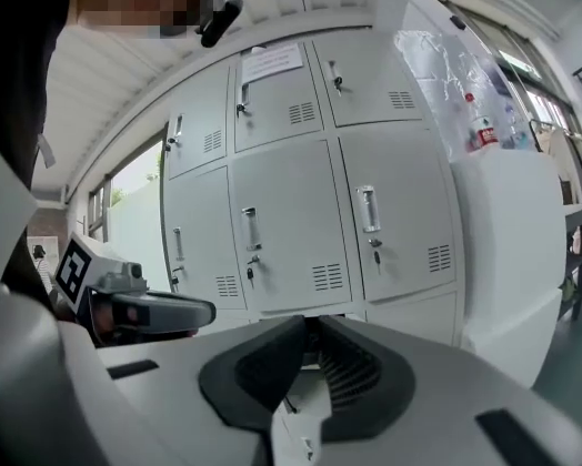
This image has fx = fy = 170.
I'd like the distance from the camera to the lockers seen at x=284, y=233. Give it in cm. That's 42.1 centimeters.
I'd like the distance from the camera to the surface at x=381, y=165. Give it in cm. That's 36.5 centimeters.
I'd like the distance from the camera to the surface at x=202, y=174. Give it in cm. That's 50.2 centimeters.
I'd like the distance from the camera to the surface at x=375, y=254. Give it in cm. That's 33.3 centimeters.
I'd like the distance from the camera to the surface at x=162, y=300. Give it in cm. That's 14.6 centimeters.
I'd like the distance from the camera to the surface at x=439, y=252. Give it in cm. That's 32.9 centimeters.
